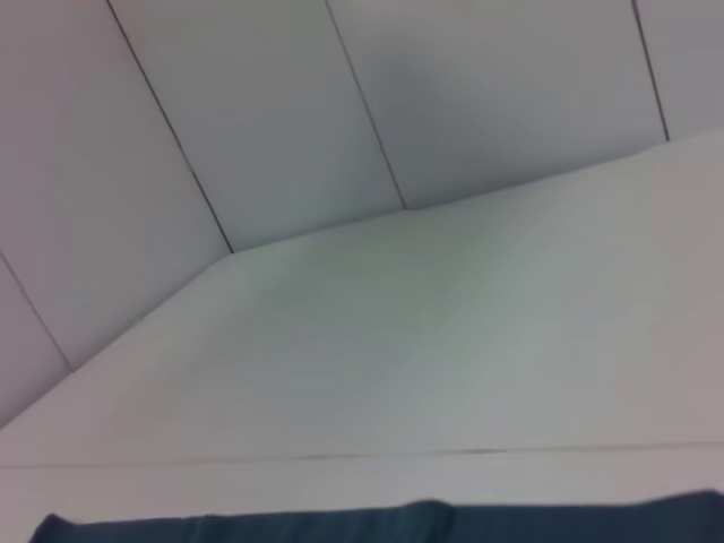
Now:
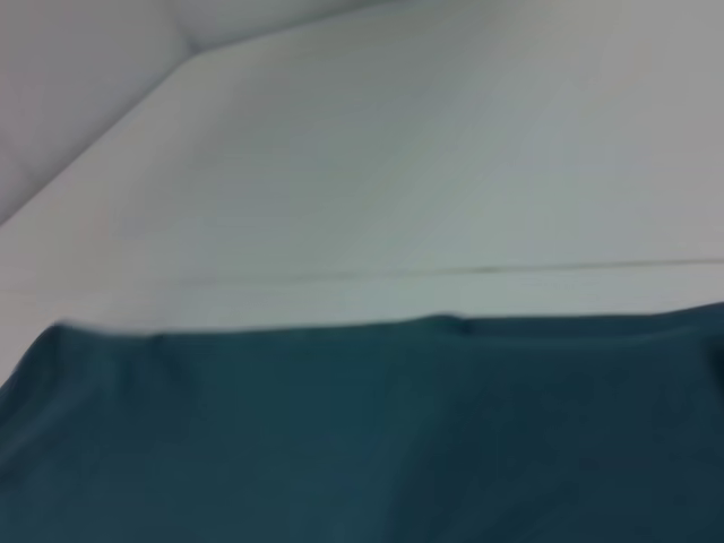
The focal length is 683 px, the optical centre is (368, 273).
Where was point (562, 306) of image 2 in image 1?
[543, 497]
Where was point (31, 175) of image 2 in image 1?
[62, 359]
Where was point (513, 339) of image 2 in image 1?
[495, 529]
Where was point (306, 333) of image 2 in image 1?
[300, 517]
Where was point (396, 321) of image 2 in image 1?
[387, 508]
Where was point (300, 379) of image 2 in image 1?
out of view
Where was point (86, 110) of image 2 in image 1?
[123, 301]
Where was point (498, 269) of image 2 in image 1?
[485, 460]
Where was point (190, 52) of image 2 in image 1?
[224, 253]
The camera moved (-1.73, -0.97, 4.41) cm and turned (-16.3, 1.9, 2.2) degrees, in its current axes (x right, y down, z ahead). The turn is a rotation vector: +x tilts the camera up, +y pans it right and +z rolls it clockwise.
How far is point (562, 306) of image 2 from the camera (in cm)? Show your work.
Match in image 1: (543, 497)
Lens distortion: small
Corrected for the turn = (543, 497) rotated by (16.3, -1.9, -2.2) degrees = (516, 288)
Shift in x = 516 − 562 = -46 px
Pixels from centre = 516 − 368 = 148 px
Depth = (focal length × move right − pixels from centre × move ahead) ÷ shift = (683 × (-1.73) − 148 × 4.41) ÷ (-46) = (-1181.59 − 652.68) ÷ (-46) = -1834.27 ÷ (-46) = 39.9 cm
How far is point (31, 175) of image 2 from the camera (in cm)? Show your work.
Match in image 1: (62, 359)
Lens distortion: small
Corrected for the turn = (62, 359) rotated by (16.3, -1.9, -2.2) degrees = (33, 176)
Shift in x = 33 − 31 = 2 px, too small to triangulate
Estimated depth ≈ 96.0 cm
